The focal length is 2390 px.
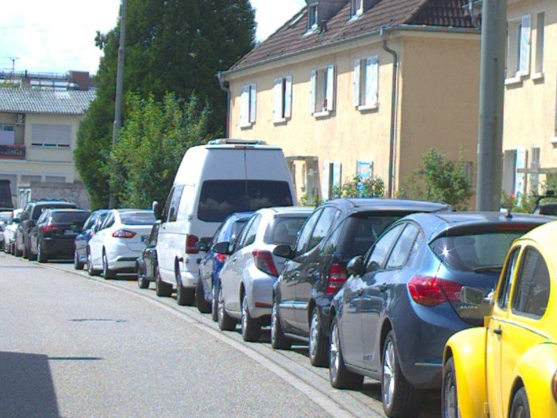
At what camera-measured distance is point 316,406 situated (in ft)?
60.5

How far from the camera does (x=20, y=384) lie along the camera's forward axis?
19.9m

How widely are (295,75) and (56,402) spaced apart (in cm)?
6130

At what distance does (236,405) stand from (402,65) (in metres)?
47.6

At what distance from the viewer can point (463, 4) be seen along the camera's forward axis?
64007 mm

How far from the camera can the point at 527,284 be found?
1365 centimetres

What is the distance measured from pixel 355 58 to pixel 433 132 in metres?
8.23

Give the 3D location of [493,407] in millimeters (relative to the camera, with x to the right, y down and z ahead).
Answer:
(1260, 1153, 13984)

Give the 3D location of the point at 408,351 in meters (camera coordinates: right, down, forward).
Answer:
(0.93, 1.00, 16.97)

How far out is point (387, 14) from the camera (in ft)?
233

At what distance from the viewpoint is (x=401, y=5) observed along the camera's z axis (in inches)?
2772

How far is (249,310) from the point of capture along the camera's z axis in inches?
1113

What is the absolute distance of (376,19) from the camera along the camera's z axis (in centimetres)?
7146

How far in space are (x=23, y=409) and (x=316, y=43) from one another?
6094 centimetres

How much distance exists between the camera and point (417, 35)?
63.8 meters

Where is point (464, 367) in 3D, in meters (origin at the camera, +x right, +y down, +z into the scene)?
(1.14, 0.96, 14.67)
